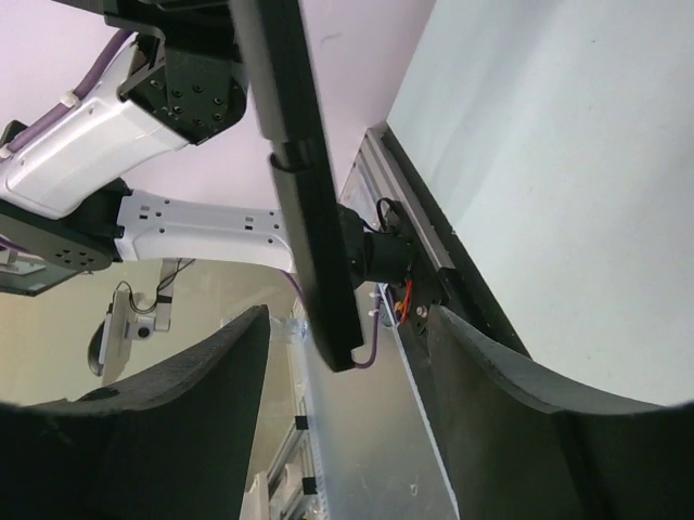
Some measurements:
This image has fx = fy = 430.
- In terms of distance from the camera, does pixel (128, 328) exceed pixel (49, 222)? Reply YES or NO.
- YES.
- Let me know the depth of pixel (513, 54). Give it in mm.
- The distance from the camera to pixel (513, 54) is 421 mm.
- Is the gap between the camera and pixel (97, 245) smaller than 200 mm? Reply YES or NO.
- NO.
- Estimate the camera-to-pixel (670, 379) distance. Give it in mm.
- Measured from the camera, pixel (670, 379) is 251 mm away.
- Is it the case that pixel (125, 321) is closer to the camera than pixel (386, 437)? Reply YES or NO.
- NO.
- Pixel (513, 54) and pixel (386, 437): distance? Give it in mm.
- The estimated distance from pixel (386, 437) to pixel (513, 54) is 473 mm.
